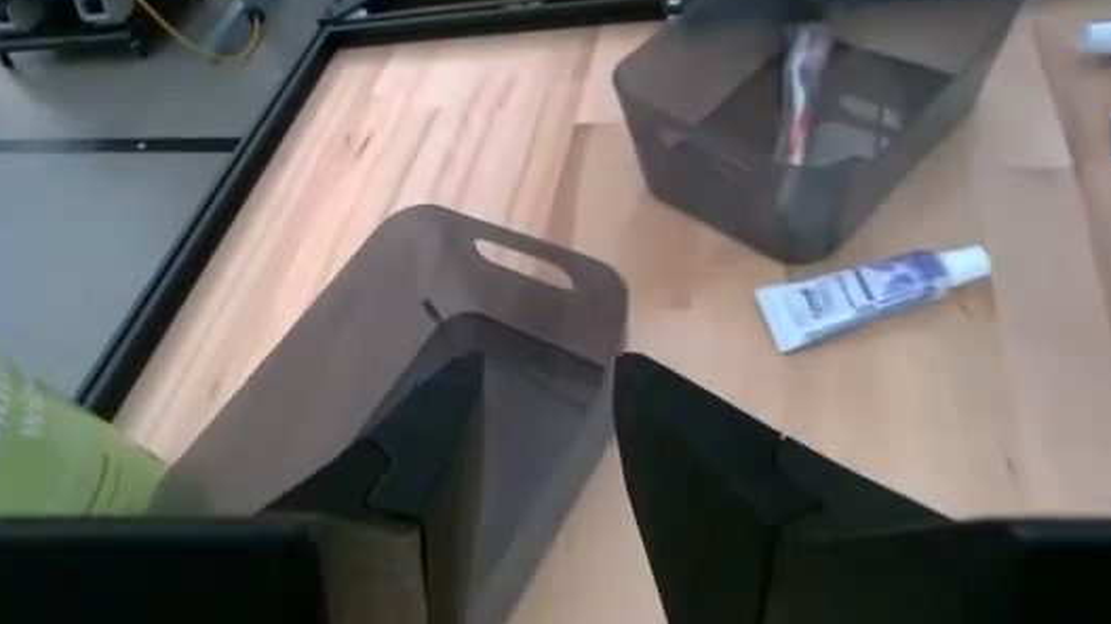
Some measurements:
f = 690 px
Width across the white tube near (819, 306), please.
2.7 cm.
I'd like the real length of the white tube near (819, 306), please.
10.4 cm.
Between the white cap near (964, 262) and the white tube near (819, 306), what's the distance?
6.7 cm.
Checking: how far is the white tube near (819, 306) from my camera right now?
33.3 cm.
